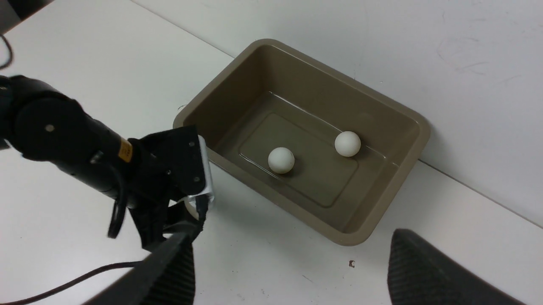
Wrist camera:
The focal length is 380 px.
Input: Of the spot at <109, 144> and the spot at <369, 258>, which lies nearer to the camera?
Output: The spot at <109, 144> is closer.
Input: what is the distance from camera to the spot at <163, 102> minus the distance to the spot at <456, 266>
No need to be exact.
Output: by 573 millimetres
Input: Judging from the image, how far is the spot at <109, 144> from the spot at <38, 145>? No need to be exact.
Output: roughly 60 millimetres
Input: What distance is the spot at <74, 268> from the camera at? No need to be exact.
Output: Around 524 millimetres.
